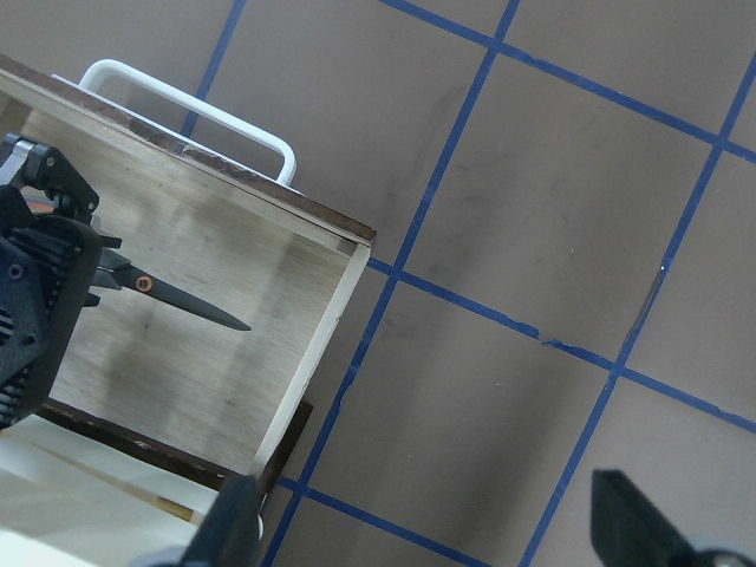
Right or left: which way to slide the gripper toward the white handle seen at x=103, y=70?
Left
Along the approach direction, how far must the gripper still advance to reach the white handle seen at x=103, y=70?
Roughly 25.8 centimetres
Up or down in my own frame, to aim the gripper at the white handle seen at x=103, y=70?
Up
